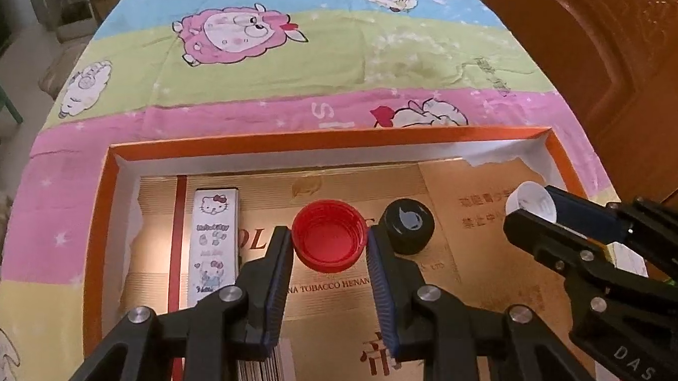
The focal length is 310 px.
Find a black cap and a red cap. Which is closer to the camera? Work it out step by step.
Black cap: pixel (408, 222), depth ~ 15.7 cm
Red cap: pixel (329, 233), depth ~ 12.7 cm
Depths: 12.7 < 15.7
Closer to the camera: red cap
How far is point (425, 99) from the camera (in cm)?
23.9
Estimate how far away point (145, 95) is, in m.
0.21
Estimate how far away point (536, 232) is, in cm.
11.8
